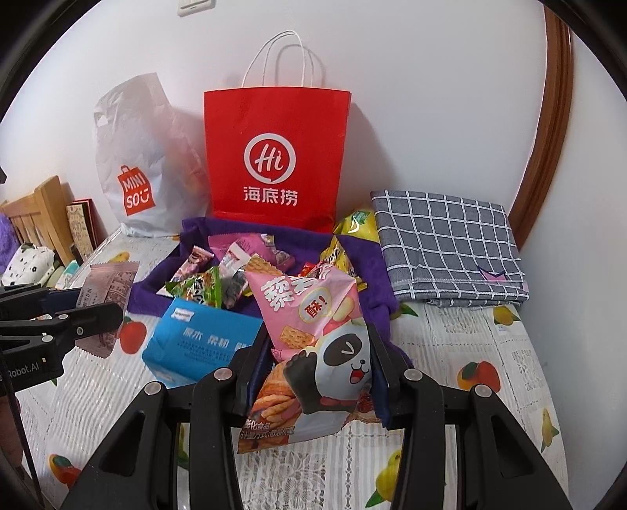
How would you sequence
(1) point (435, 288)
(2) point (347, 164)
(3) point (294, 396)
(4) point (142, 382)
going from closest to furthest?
(3) point (294, 396)
(4) point (142, 382)
(1) point (435, 288)
(2) point (347, 164)

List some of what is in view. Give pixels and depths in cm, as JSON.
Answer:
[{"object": "folded grey checked cloth", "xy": [447, 243], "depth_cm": 40.6}, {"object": "yellow packet", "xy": [361, 224], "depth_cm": 42.4}, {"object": "pink panda chip bag", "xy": [314, 345], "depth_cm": 8.0}]

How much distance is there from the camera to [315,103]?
0.936 ft

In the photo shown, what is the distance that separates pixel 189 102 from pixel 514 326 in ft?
2.525

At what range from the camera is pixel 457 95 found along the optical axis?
1.065ft

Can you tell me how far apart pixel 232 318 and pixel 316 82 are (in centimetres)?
41.5

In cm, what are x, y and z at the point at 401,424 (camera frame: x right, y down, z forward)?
(2.6, 5.0, 6.2)

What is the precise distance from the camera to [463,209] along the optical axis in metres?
0.430

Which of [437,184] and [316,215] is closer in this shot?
[316,215]

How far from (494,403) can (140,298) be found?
36.4 cm

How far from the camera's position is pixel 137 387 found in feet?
0.642

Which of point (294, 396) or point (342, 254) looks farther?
point (342, 254)

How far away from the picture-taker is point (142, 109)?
0.245 m

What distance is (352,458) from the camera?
17.9 cm

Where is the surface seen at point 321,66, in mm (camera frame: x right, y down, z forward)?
(7, -362, 326)

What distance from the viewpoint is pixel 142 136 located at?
27.1 cm

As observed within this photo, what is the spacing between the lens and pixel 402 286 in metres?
0.337

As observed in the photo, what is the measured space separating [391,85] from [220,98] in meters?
0.300
